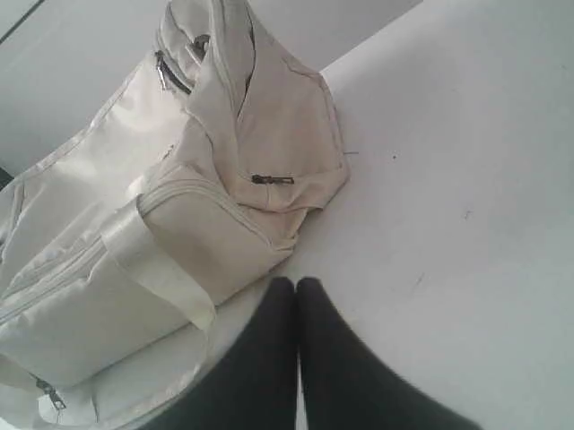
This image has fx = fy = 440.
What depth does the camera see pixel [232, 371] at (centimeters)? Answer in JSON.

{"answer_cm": 7.3}

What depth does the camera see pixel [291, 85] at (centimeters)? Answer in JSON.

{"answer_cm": 43.4}

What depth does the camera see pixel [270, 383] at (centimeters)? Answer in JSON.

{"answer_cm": 7.2}

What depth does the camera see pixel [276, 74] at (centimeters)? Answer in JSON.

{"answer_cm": 40.9}

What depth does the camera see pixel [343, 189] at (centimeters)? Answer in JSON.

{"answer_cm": 40.0}

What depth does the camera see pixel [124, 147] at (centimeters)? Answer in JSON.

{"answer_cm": 53.8}

